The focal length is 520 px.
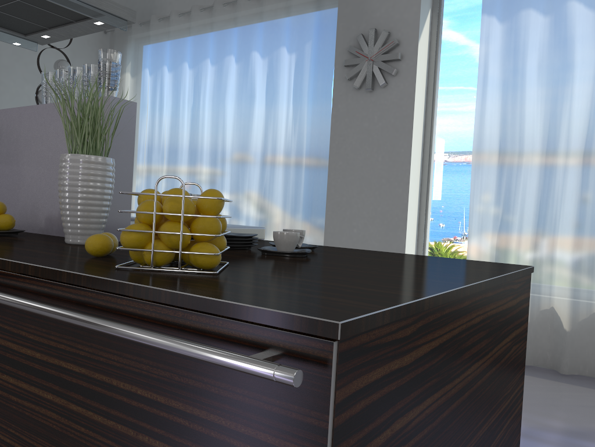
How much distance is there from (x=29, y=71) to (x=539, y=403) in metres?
5.72

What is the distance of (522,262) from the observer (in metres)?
3.66

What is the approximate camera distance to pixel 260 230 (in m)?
2.23

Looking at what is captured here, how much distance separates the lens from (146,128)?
19.2 feet

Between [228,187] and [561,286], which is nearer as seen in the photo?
[561,286]

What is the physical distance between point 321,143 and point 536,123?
1.75 metres

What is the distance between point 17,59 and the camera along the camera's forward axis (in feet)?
18.0

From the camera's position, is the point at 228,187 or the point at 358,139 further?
the point at 228,187

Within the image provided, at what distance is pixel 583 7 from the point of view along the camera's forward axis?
3.48 m

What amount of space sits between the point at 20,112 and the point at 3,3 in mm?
1436

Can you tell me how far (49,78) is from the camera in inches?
71.0

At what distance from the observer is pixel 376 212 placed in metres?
4.20

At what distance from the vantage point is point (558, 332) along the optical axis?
3.53 m

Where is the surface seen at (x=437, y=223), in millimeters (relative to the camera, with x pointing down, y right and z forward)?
(2, 1145, 4206)

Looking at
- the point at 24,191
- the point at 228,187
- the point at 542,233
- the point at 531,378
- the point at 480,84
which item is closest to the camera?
the point at 24,191

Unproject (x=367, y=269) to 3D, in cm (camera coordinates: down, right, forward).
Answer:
(11, 17, 122)

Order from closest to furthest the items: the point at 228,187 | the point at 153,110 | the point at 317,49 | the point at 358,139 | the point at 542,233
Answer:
the point at 542,233
the point at 358,139
the point at 317,49
the point at 228,187
the point at 153,110

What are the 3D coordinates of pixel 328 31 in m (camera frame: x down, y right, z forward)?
(-1.69, 0.27, 4.55)

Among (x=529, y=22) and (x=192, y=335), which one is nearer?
(x=192, y=335)

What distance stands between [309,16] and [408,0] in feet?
3.32

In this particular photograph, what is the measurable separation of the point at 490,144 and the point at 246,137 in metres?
2.34

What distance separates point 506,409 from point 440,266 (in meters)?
0.45

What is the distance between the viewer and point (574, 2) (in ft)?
11.6
